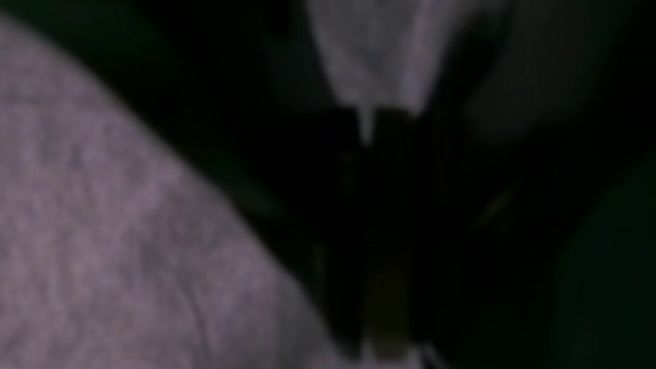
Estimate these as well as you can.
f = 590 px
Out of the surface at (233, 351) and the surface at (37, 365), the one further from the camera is the surface at (37, 365).
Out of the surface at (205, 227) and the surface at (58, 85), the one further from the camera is the surface at (58, 85).
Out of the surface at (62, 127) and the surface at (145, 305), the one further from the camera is the surface at (62, 127).
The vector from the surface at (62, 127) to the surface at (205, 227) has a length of 0.090 m.
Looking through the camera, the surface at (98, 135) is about 0.245 m away.
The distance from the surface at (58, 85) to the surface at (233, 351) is 0.137 m.
